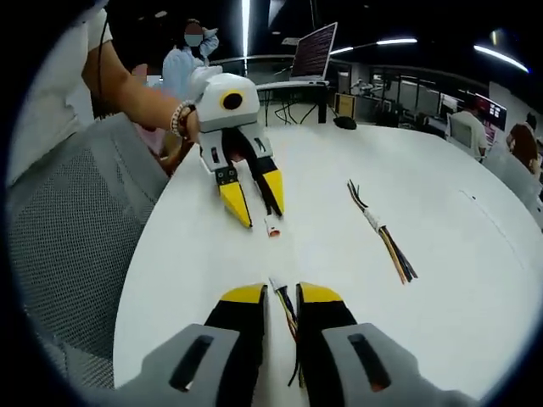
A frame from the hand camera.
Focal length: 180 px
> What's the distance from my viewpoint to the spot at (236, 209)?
About 17.5 cm
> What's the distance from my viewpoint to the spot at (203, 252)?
About 16.2 cm
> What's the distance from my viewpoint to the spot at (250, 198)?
About 22.8 cm
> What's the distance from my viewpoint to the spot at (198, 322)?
About 10.6 cm
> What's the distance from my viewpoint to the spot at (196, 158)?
About 36.7 cm
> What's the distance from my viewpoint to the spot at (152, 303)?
About 11.2 cm
